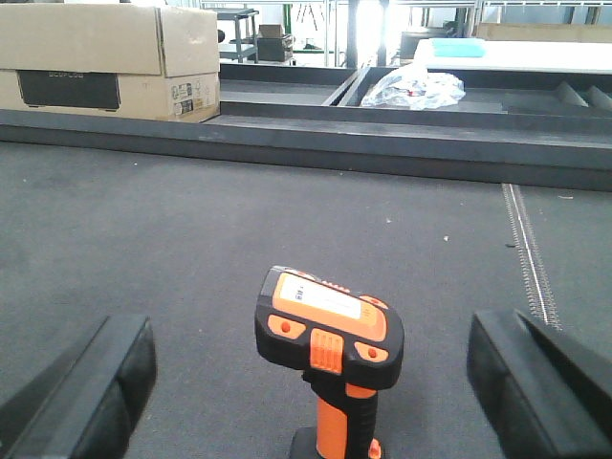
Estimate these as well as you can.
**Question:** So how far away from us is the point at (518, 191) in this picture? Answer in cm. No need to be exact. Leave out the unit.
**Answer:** 84

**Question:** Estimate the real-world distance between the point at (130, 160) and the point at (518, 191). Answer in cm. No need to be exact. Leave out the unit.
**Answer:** 78

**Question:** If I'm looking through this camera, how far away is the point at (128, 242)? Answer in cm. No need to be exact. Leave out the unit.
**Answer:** 73

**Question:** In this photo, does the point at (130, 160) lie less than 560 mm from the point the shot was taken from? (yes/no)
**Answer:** no

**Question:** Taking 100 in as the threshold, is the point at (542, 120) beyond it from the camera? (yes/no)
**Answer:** no

